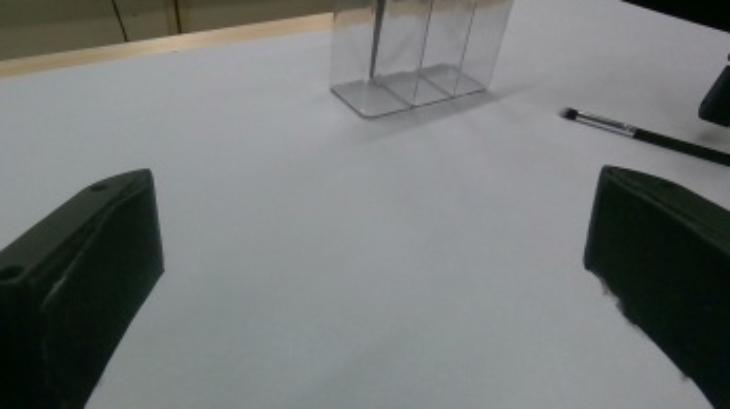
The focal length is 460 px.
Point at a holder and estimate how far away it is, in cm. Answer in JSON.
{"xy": [450, 3], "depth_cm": 31.1}
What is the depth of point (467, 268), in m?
0.224
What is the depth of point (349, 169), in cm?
28.5
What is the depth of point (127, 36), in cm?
142.2
